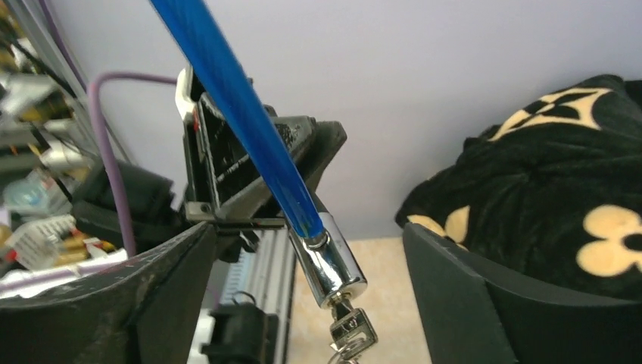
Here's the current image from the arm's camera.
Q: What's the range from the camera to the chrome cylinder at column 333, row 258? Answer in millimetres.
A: The camera's distance to the chrome cylinder at column 333, row 258 comes out to 150 millimetres.
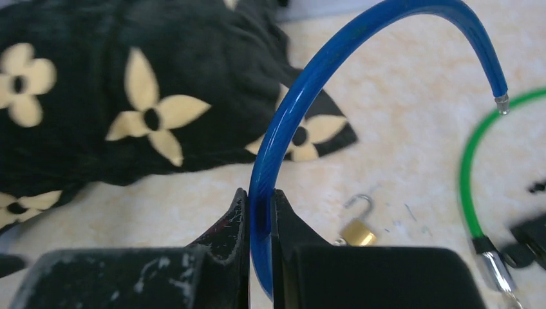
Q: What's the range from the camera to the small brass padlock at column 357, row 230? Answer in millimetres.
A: The camera's distance to the small brass padlock at column 357, row 230 comes out to 368 millimetres.
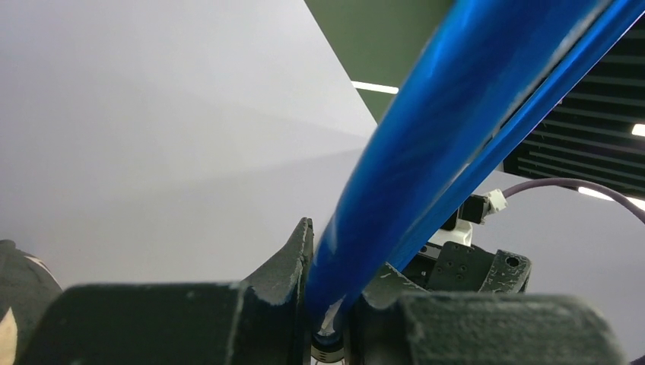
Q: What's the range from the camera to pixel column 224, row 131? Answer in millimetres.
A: The camera's distance to pixel column 224, row 131 comes out to 773 millimetres.
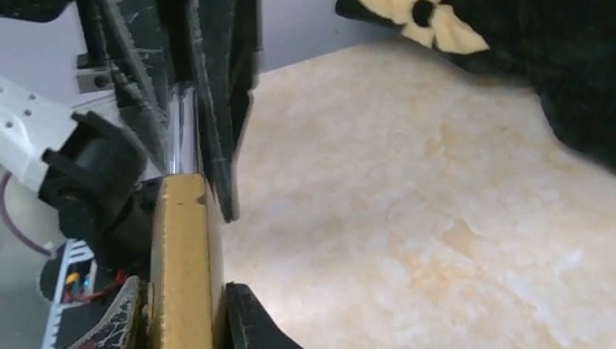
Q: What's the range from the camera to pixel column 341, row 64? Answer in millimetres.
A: The camera's distance to pixel column 341, row 64 comes out to 699 millimetres.
